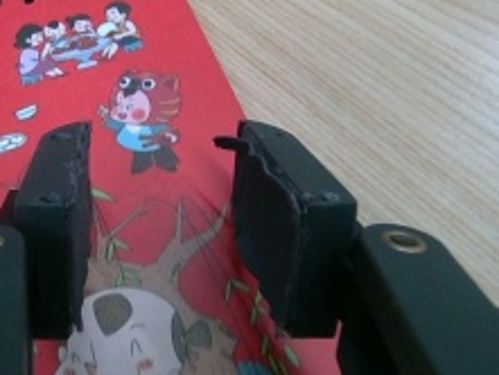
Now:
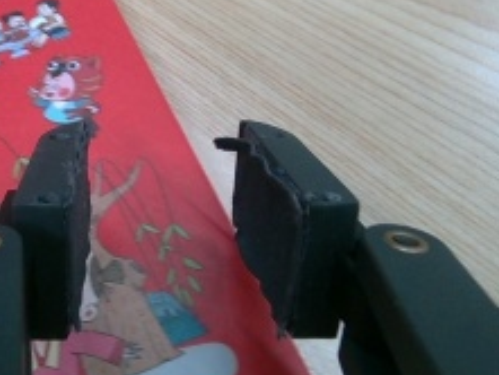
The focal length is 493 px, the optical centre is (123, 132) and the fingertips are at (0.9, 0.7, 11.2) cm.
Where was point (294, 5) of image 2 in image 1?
[387, 29]
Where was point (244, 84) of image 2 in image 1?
[333, 117]
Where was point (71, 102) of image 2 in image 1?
[146, 127]
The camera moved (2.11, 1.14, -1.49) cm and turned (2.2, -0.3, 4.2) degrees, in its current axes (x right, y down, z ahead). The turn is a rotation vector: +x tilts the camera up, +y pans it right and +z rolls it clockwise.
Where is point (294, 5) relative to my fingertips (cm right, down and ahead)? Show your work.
Match in image 1: (387, 29)
Lens distortion: small
With the camera's turn undone = (387, 29) rotated by (-2.2, 0.3, -4.2) degrees = (381, 29)
Disparity in x = 381 - 294 = 87 px
Pixels from centre = 381 - 123 = 258 px
Depth = (focal length * move right - pixels from centre * move ahead) / disparity = (493 * 2.11 - 258 * (-1.49)) / 87 = (1040.23 - (-384.42)) / 87 = 1424.65 / 87 = 16.4 cm
Right of the camera = (x - centre x) * depth / focal length = (294 - 123) * 16.4 / 493 = 5.7 cm
Down from the camera = (y - centre y) * depth / focal length = (5 - 132) * 16.4 / 493 = -4.2 cm
From the fingertips = (right, down, depth) - fingertips = (5.7, -4.2, 16.4) - (0.9, 0.7, 11.2) = (4.8, -4.9, 5.2) cm
Between the fingers? no
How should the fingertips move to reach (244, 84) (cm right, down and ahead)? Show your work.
Match in image 1: (333, 117)
Lens distortion: small
With the camera's turn undone = (333, 117) rotated by (-2.2, 0.3, -4.2) degrees = (335, 120)
Disparity in x = 335 - 244 = 91 px
Pixels from centre = 335 - 123 = 212 px
Depth = (focal length * move right - pixels from centre * move ahead) / disparity = (493 * 2.11 - 212 * (-1.49)) / 91 = (1040.23 - (-315.88)) / 91 = 1356.11 / 91 = 14.9 cm
Right of the camera = (x - centre x) * depth / focal length = (244 - 123) * 14.9 / 493 = 3.7 cm
Down from the camera = (y - centre y) * depth / focal length = (84 - 132) * 14.9 / 493 = -1.5 cm
From the fingertips = (right, down, depth) - fingertips = (3.7, -1.5, 14.9) - (0.9, 0.7, 11.2) = (2.8, -2.2, 3.7) cm
Between the fingers? no
